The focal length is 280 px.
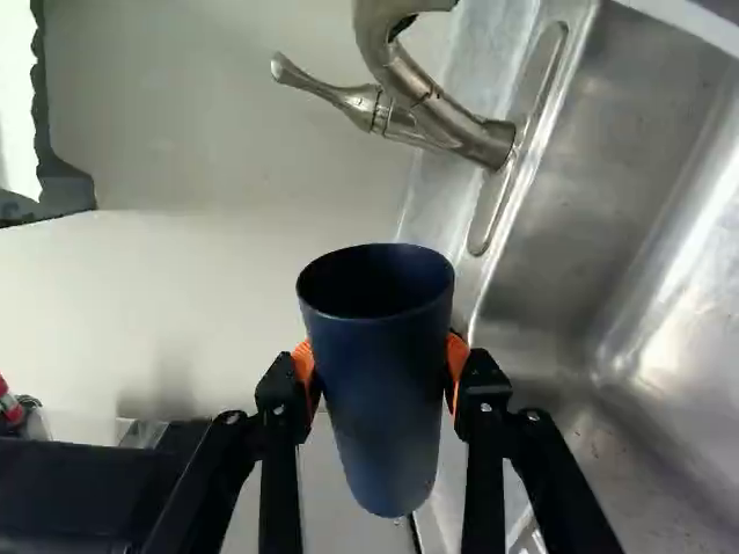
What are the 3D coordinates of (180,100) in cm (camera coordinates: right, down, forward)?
(-24.5, -22.8, 37.2)

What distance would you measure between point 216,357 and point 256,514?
26.9cm

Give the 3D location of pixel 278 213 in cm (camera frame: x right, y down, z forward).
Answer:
(-13.8, -9.6, 43.4)

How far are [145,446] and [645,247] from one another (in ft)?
2.387

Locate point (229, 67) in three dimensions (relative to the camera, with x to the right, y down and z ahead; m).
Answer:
(-0.177, -0.265, 0.365)

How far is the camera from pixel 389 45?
0.610 feet

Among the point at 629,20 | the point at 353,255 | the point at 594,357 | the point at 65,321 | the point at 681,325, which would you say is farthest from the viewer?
the point at 65,321

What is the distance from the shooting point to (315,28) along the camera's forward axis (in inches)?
14.16

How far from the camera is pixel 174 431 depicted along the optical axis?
17.01 inches

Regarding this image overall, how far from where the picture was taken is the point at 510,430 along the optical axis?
113 millimetres

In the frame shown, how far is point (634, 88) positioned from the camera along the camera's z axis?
268 mm

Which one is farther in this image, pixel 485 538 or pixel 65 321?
pixel 65 321

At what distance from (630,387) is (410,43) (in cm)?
51.2

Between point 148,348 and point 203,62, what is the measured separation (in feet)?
1.476

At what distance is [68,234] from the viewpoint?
0.412 m

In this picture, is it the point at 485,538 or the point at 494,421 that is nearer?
the point at 485,538

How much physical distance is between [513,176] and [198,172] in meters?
0.415

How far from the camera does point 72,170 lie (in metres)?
0.371

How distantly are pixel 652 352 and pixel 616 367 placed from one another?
1.64 inches

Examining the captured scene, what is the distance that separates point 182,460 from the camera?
38.5cm

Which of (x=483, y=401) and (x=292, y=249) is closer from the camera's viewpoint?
(x=483, y=401)

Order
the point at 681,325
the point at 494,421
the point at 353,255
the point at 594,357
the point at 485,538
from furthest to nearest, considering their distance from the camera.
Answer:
1. the point at 594,357
2. the point at 681,325
3. the point at 353,255
4. the point at 494,421
5. the point at 485,538

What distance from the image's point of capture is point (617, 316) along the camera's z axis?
0.332 m
